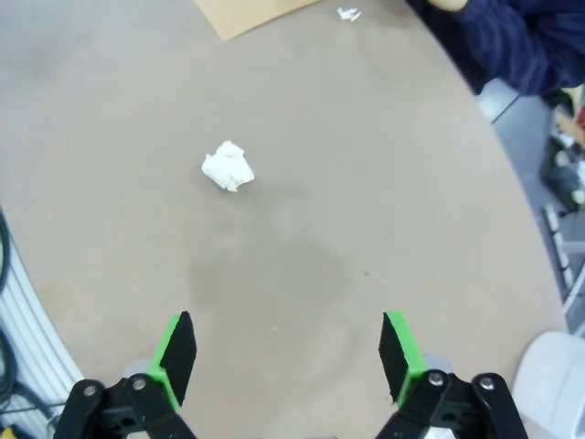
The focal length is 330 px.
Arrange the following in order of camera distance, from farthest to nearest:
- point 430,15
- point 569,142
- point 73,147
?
point 569,142 > point 430,15 > point 73,147

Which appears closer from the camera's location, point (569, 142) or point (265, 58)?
point (265, 58)

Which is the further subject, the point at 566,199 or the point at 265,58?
the point at 566,199

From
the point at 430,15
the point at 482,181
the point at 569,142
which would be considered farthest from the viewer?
the point at 569,142

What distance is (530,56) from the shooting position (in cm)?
32.6

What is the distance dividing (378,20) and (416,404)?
0.424 metres

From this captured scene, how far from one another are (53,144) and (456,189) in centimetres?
47.9

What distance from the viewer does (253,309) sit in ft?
1.087

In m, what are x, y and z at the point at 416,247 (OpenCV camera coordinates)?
(0.136, 0.023, 0.353)

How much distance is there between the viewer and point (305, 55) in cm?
34.5

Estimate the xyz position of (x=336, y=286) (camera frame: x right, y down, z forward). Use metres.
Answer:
(0.045, 0.063, 0.342)

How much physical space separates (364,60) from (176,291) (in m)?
0.332

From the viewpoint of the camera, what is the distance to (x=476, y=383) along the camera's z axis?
0.081 m

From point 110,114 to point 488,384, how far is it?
1.291 feet

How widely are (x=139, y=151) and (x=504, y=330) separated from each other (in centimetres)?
49.8

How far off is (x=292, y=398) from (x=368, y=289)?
14.7cm

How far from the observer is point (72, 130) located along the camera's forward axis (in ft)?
1.020

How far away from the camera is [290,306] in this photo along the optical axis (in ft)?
1.101

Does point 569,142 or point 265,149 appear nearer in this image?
point 265,149

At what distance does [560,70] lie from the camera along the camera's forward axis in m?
0.324

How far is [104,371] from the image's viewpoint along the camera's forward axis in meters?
0.309

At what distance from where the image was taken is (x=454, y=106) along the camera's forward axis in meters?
0.365

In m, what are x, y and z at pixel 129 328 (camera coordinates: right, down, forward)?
(-0.176, 0.110, 0.315)
